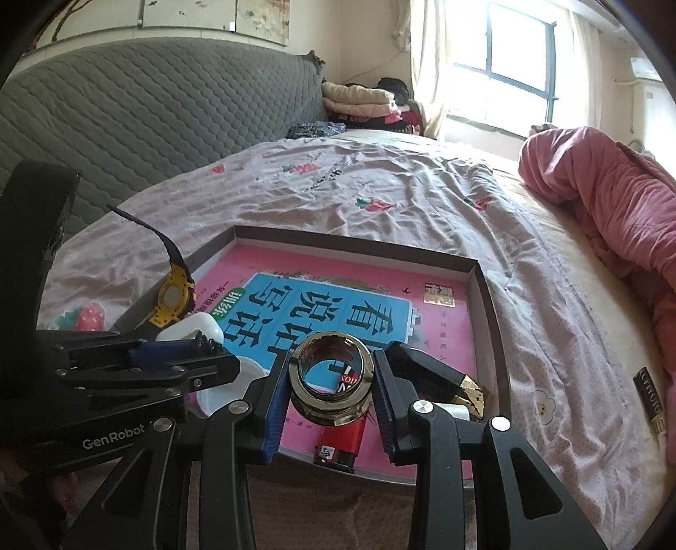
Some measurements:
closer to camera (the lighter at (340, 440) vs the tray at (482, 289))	the lighter
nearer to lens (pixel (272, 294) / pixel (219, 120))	pixel (272, 294)
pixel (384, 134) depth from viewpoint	1374 mm
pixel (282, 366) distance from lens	103 mm
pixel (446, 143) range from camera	1341 mm
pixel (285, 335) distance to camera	212 mm
